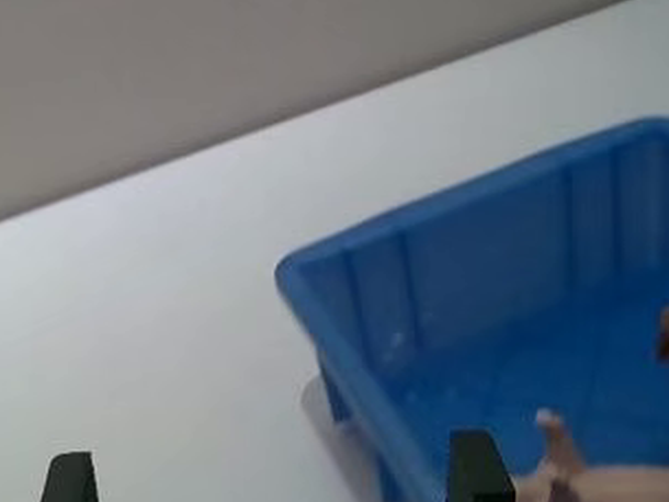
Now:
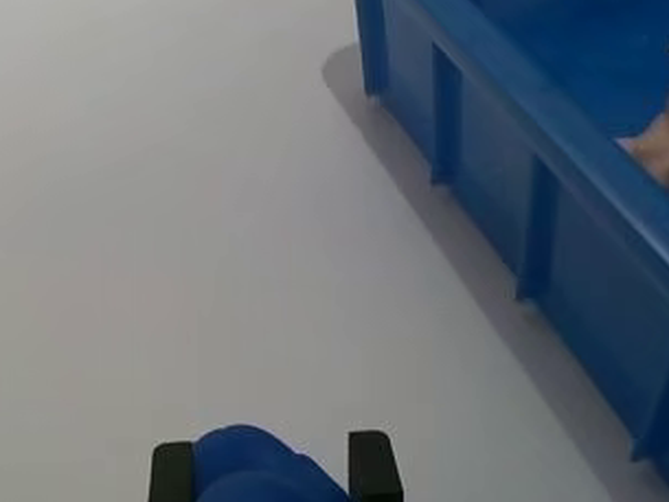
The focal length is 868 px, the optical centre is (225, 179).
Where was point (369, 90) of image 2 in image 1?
[337, 418]
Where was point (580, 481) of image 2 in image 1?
out of view
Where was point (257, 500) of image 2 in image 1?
out of view
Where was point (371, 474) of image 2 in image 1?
out of view
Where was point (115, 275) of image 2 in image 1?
out of view
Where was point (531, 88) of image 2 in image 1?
[417, 473]
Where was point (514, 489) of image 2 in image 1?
out of view
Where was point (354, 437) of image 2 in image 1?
out of view
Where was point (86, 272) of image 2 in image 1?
out of view
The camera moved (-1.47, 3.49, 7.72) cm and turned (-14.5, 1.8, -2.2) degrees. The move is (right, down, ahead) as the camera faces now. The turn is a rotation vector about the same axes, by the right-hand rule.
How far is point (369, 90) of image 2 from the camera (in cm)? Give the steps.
Match in image 1: (337, 418)
Lens distortion: small
With the camera's turn undone = (337, 418) rotated by (14.5, -1.8, 2.2) degrees = (301, 196)
Shift in y = 196 - 90 = 106 px
Pixels from centre = 196 - 179 = 17 px
Depth = (focal length × move down - pixels from centre × move ahead) / shift = (868 × 3.49 - 17 × 7.72) / 106 = (3029.32 - 131.24) / 106 = 2898.08 / 106 = 27.3 cm
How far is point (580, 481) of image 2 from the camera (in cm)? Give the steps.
Match in image 1: out of view, so can't triangulate
Depth ≈ 17.6 cm
